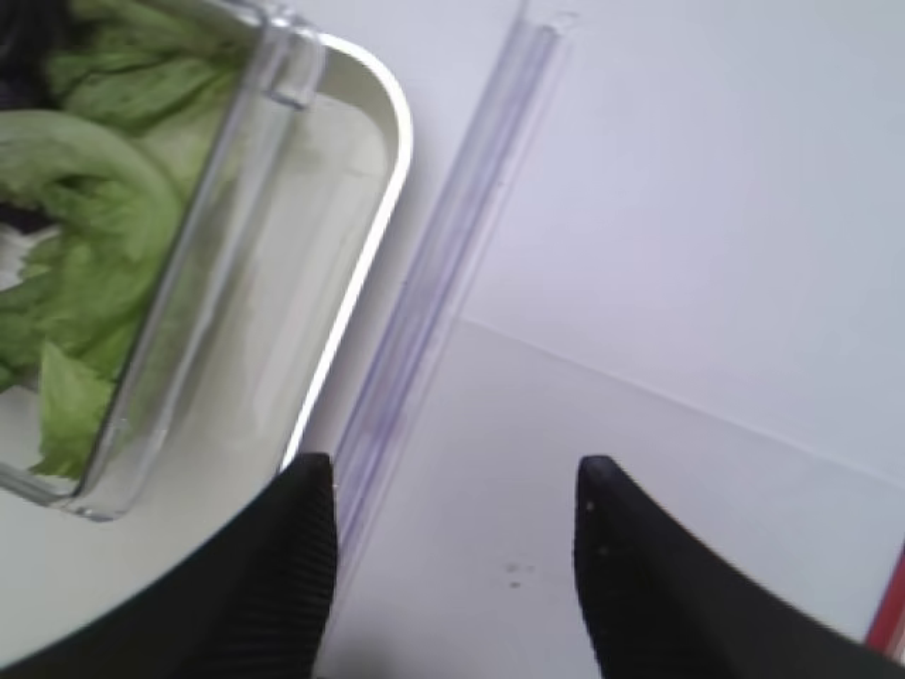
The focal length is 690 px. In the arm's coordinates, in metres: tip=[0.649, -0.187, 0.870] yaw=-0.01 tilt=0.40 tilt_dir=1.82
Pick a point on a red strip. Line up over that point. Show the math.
Red strip: at (881, 637)
Going straight down, the gripper lands at: (486, 426)
Gap right in the image ≈ 0.118 m
Gap up in the image ≈ -0.061 m
Image right, in the arm's axes = (cos(yaw), sin(yaw)) = (cos(-0.01), sin(-0.01)) = (1.000, -0.010)
Image up, in the arm's axes = (-sin(yaw), cos(yaw)) = (0.010, 1.000)
Move = gap right * image right + gap up * image up = 0.118 * (1.000, -0.010) + (-0.061) * (0.010, 1.000) = (0.117, -0.062) m
Target = tip + move = (0.649, -0.187) + (0.117, -0.062) = (0.766, -0.249) m
Length of the move = sqrt(0.117^2 + (-0.062)^2) = 0.132 m
Lined up to begin with (within 0.02 m)? 0.132 >= 0.02, so no
